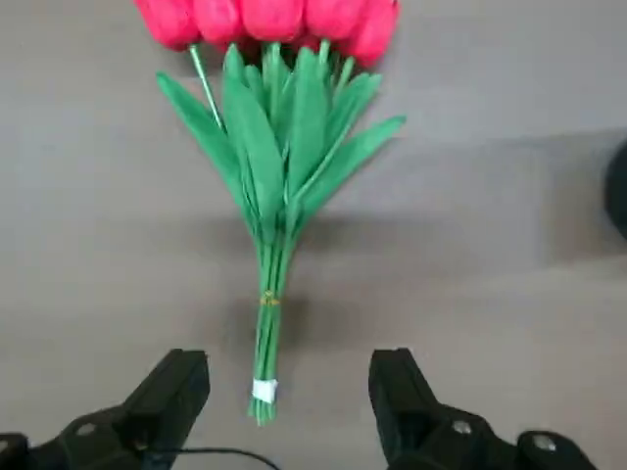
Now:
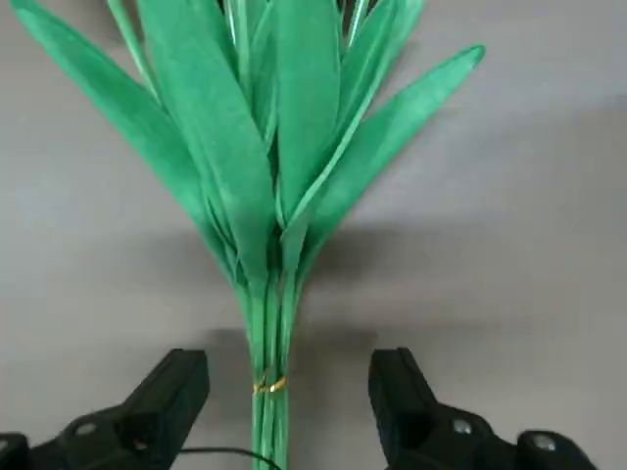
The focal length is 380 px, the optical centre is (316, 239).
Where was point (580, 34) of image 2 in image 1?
[485, 99]
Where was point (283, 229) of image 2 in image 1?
[288, 214]
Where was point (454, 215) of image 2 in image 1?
[398, 211]
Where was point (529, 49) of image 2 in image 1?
[453, 105]
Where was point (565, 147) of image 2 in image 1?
[473, 170]
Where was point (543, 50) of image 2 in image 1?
[461, 107]
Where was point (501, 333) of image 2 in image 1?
[425, 289]
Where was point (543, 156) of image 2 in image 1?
[458, 175]
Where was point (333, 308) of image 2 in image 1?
[316, 267]
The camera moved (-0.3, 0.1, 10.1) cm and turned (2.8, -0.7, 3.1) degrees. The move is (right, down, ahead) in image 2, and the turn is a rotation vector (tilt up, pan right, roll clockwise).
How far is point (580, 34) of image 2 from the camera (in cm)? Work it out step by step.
Match in image 1: (485, 99)
Lens distortion: small
Corrected for the turn = (485, 99) rotated by (-2.8, 0.7, -3.1) degrees = (480, 110)
Disparity in x = 480 - 580 = -100 px
Pixels from centre = 480 - 316 = 164 px
Depth = (focal length × move right - pixels from centre × move ahead) / disparity = (380 × (-0.3) - 164 × 10.1) / (-100) = (-114 - 1656.4) / (-100) = -1770.4 / (-100) = 17.7 cm
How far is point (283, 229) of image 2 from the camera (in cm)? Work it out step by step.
Match in image 1: (288, 214)
Lens distortion: small
Corrected for the turn = (288, 214) rotated by (-2.8, 0.7, -3.1) degrees = (292, 234)
Disparity in x = 292 - 283 = 9 px, too small to triangulate
Depth by eye ≈ 14.5 cm
